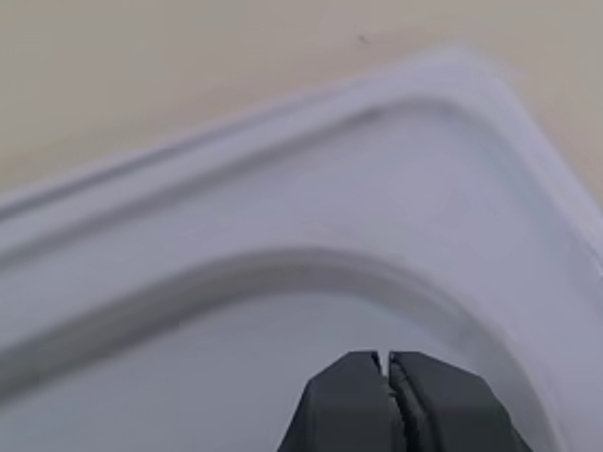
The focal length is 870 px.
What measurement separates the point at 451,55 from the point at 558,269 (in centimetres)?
4.0

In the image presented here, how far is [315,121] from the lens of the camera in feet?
0.412

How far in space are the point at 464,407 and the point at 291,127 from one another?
0.059 meters

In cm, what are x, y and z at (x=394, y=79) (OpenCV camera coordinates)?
(1.4, -2.2, 13.3)

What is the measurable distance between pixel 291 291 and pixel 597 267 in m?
0.047

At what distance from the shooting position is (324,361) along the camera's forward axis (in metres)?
0.105

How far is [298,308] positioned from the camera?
0.353ft

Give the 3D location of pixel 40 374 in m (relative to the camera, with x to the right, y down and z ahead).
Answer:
(-0.030, 0.017, 0.097)

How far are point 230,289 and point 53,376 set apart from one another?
2.4 centimetres

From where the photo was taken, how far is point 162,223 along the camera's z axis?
11.0 centimetres

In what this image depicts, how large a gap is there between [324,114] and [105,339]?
0.156 ft

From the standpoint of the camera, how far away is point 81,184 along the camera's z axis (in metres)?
0.114

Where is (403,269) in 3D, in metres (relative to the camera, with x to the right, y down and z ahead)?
(0.013, 0.006, 0.112)

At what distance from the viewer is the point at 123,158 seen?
4.64 inches

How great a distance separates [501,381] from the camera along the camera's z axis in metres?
0.106

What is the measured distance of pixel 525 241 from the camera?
0.394ft

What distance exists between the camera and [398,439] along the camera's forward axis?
74 mm

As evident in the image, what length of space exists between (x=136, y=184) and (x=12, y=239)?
18 millimetres
